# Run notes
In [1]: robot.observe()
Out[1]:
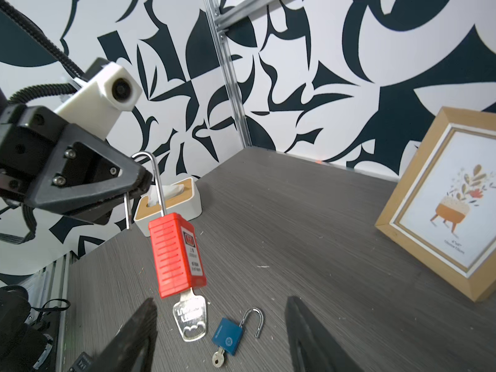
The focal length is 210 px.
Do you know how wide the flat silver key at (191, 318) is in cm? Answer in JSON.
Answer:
{"estimate_cm": 1.9}
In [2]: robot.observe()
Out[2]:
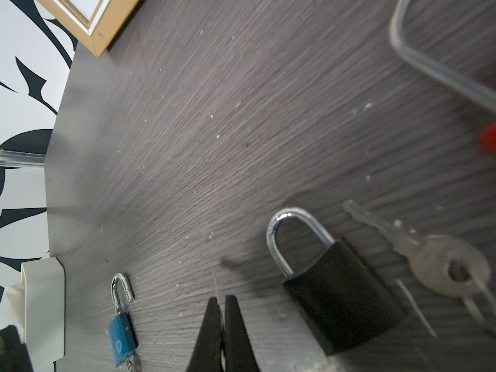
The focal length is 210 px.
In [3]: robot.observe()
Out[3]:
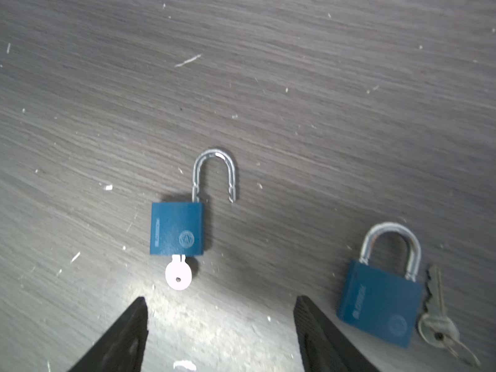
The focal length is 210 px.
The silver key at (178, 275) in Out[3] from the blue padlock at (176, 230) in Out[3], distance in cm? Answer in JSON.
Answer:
{"estimate_cm": 3.0}
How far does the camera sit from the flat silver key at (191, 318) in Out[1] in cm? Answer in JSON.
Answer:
{"estimate_cm": 12.1}
